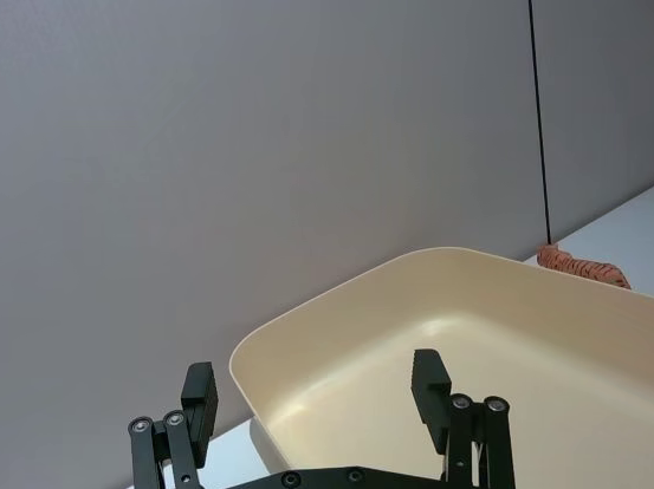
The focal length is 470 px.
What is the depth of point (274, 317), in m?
0.413
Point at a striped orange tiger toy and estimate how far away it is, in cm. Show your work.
Position in the image: (554, 259)
Endpoints: (538, 252), (625, 277)
Size in pixels = √((625 − 538)² + (277 − 252)²) = 91 px
Real size ≈ 8.1 cm
Distance = focal length × real size / size in pixels = 470 × 8.1 / 91 = 41.8 cm
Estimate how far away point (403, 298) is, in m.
0.452
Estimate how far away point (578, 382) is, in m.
0.351
